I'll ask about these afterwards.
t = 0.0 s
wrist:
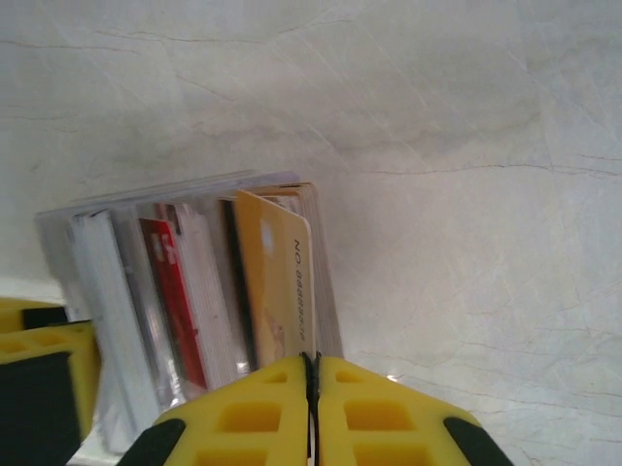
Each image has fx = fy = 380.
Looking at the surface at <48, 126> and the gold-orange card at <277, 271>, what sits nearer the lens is the gold-orange card at <277, 271>.
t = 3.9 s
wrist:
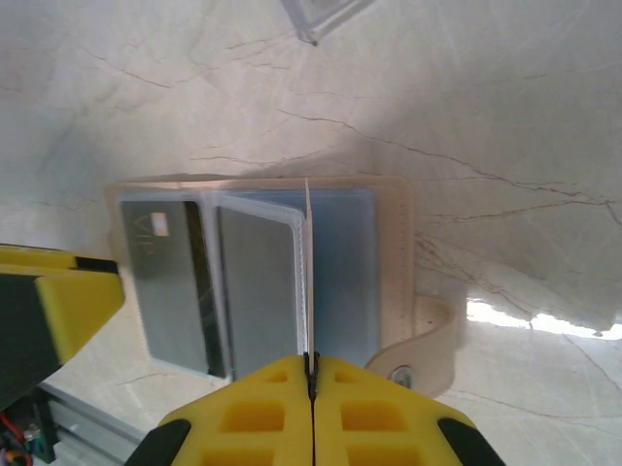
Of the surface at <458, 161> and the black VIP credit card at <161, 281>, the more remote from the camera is the black VIP credit card at <161, 281>.
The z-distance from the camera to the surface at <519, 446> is 127 millimetres.
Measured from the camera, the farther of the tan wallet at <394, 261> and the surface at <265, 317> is the surface at <265, 317>.
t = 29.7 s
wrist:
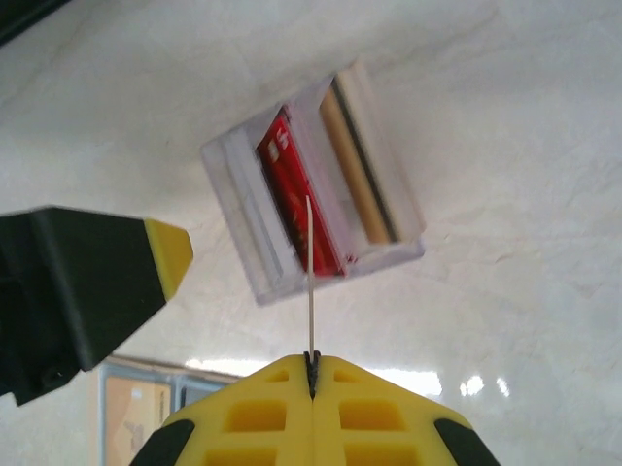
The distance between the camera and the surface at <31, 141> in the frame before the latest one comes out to 231 millimetres.
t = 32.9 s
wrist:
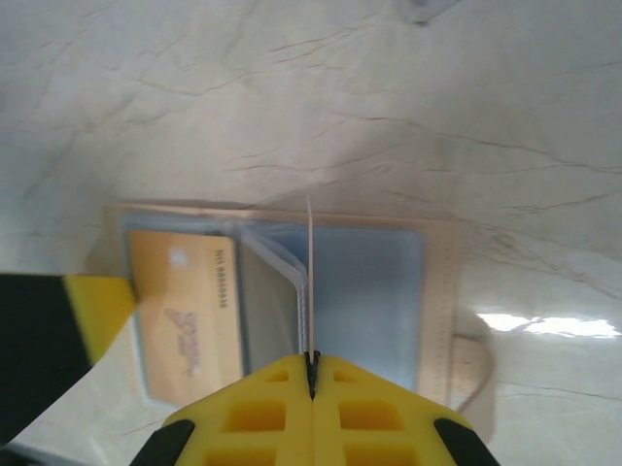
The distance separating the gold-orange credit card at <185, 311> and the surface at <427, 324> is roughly 101 millimetres.
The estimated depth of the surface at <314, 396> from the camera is 70 millimetres.
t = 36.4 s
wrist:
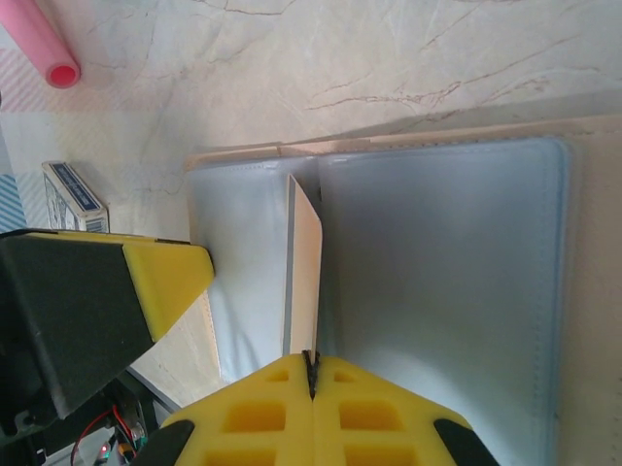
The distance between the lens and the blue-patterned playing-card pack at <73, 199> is 277 millimetres.
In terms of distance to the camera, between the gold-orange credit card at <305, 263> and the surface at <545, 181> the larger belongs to the gold-orange credit card at <305, 263>.
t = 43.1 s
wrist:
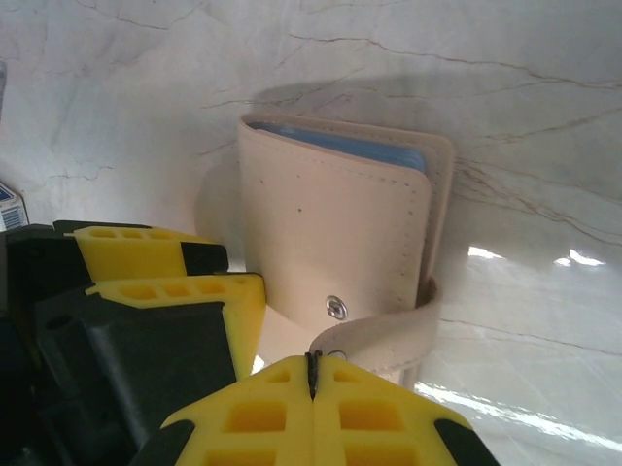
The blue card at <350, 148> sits 115 millimetres from the camera.
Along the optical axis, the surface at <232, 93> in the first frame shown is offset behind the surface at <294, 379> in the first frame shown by 94 millimetres.
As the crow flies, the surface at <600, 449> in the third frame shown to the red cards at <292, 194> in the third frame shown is 251 millimetres.
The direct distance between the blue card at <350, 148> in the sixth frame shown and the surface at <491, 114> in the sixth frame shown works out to 39 millimetres.
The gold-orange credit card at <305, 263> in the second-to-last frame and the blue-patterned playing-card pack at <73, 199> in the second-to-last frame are 230 millimetres apart.
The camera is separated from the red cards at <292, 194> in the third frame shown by 215 millimetres.
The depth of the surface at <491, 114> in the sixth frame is 101 millimetres.
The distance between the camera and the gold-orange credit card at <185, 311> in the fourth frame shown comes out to 168 millimetres.
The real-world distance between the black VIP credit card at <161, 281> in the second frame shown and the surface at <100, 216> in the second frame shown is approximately 64 millimetres.
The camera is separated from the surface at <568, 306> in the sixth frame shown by 109 millimetres.
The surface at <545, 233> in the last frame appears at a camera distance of 105 millimetres.
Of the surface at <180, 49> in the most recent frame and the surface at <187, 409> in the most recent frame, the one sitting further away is the surface at <180, 49> in the most recent frame.
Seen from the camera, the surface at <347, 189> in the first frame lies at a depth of 178 millimetres.
